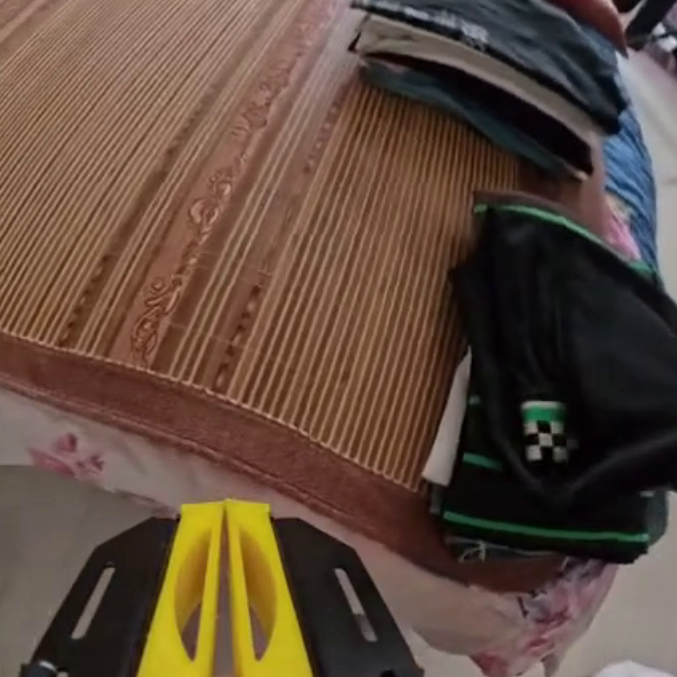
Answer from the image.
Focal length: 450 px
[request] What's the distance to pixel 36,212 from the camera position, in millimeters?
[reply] Around 457mm
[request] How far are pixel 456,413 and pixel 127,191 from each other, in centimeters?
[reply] Around 41.7cm
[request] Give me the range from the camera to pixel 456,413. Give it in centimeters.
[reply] Around 40.4cm
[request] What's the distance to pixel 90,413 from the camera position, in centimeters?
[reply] Around 35.1cm
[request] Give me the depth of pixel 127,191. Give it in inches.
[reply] Around 19.1in
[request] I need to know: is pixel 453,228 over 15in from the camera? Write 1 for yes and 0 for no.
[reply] 1
